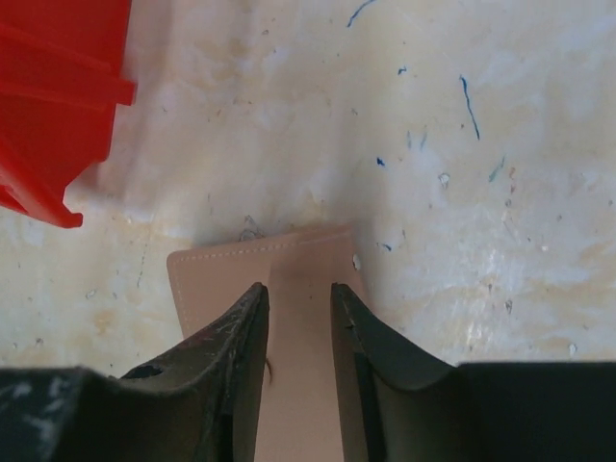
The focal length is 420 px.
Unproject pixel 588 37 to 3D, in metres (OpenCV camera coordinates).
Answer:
(0.100, -0.069, 0.146)

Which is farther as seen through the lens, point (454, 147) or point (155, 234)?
point (155, 234)

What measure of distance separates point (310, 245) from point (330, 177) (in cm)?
2.9

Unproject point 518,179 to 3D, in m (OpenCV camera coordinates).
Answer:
(0.080, -0.020, 0.157)

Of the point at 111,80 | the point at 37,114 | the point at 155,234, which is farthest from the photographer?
the point at 155,234

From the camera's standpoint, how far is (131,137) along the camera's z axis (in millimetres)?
184

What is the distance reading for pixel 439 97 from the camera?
15.8 centimetres

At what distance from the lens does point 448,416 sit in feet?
0.139

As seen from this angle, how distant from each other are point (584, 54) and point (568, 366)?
6.14 inches

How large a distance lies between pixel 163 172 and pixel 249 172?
0.131 feet

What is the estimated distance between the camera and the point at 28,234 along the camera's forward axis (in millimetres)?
201

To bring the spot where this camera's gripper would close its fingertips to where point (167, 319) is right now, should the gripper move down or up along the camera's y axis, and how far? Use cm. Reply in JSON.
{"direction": "down", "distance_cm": 1.9}

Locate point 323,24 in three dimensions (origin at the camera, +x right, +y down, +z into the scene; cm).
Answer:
(0.6, -8.1, 16.2)

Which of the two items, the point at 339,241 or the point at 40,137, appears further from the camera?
the point at 339,241

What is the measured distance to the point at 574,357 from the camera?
162mm

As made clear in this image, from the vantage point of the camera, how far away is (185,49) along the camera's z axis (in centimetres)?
17.4

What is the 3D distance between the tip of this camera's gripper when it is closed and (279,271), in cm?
2.7

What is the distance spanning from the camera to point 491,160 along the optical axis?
0.158m

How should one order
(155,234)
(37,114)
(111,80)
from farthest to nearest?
1. (155,234)
2. (111,80)
3. (37,114)

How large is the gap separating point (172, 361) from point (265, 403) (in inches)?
4.43

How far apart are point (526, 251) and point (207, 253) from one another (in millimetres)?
131

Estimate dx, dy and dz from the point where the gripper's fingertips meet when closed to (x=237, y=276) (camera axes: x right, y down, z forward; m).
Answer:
(-0.028, -0.002, 0.030)

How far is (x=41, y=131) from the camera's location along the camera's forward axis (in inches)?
5.40

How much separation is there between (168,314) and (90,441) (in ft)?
0.542

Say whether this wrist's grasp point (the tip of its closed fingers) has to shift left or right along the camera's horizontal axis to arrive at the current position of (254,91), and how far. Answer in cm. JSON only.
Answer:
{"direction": "left", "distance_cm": 1.9}

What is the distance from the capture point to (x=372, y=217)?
0.555ft

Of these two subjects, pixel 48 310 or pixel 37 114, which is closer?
pixel 37 114
